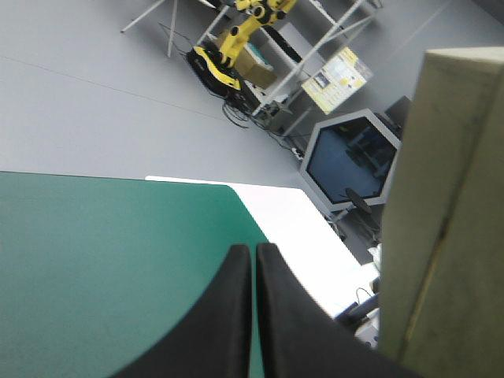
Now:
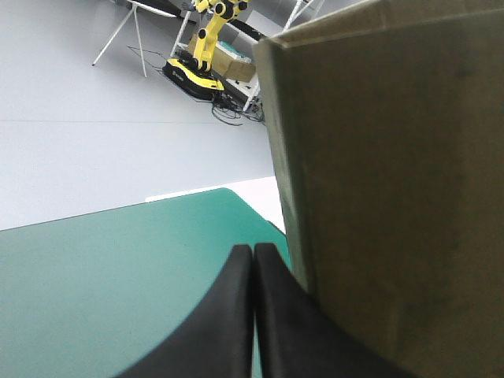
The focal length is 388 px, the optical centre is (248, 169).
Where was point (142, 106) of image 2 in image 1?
[158, 85]
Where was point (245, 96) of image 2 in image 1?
[258, 101]
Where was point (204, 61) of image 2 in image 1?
[228, 58]
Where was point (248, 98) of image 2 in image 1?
[260, 104]
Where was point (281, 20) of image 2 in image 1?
[312, 39]
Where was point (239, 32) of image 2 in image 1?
[270, 39]
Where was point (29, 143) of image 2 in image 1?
[40, 91]
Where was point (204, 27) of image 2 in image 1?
[238, 25]
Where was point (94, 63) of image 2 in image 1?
[123, 30]
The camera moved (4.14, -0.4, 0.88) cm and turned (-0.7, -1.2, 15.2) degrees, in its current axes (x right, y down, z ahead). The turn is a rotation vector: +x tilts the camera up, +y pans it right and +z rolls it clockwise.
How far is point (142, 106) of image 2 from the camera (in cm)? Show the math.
In image 1: (158, 85)
Lens distortion: small
With the camera's turn undone = (158, 85) rotated by (0.7, 1.2, -15.2) degrees = (147, 106)
Disparity in x = 147 - 142 = 5 px, too small to triangulate
Estimated depth ~ 384.3 cm
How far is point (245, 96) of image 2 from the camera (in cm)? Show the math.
In image 1: (258, 101)
Lens distortion: small
With the camera's turn undone = (258, 101) rotated by (0.7, 1.2, -15.2) degrees = (247, 95)
Disparity in x = 247 - 245 = 2 px, too small to triangulate
Estimated depth ~ 543.7 cm
